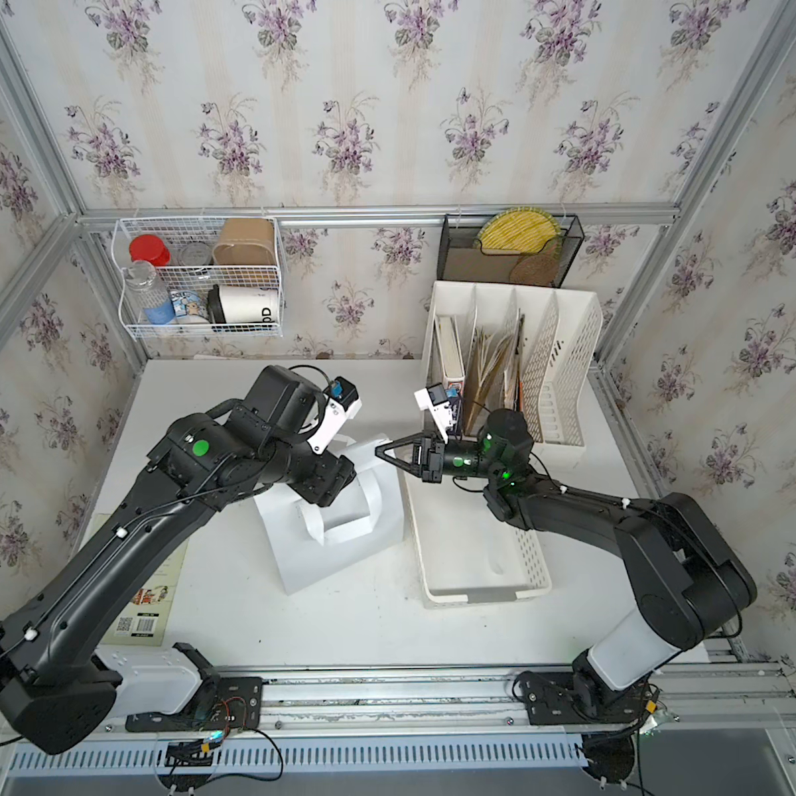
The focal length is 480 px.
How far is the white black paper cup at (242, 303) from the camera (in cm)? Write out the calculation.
Endpoints: (205, 303), (278, 303)
Physical span ≈ 13.7 cm
Apparent span = 278 − 205 = 73 px
Depth = focal length × physical span / apparent span = 480 × 13.7 / 73 = 90.1 cm
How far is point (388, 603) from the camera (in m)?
0.85
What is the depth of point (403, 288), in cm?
113.1
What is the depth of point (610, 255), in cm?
105.6
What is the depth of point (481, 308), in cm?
100.9
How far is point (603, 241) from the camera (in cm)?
103.8
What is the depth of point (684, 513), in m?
0.49
